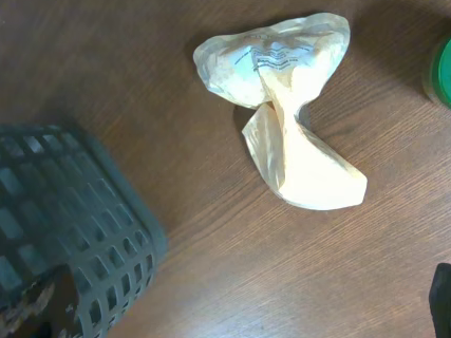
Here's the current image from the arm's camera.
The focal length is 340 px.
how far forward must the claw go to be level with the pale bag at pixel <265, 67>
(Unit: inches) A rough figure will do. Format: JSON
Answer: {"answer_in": 8}
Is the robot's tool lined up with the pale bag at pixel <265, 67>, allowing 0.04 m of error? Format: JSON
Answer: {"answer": true}
